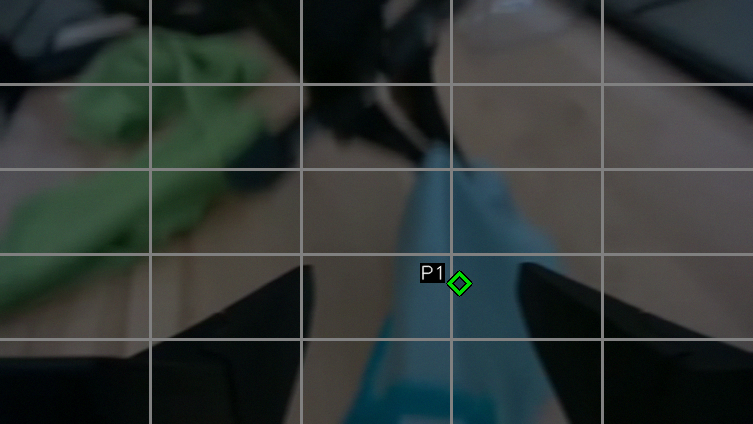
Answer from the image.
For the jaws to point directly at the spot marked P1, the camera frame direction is down.
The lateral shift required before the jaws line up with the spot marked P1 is 3 centimetres right.
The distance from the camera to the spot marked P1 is 19 centimetres.
